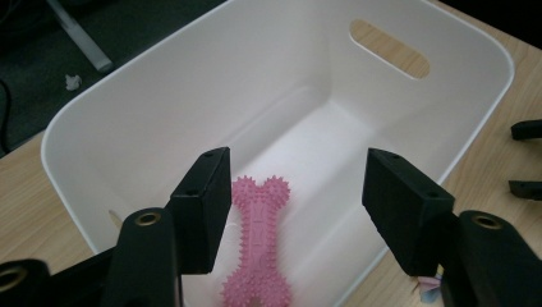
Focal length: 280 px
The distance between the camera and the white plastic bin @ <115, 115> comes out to 8 inches.
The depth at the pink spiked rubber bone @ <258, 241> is 9 inches.
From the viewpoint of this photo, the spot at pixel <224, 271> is 10 inches away.
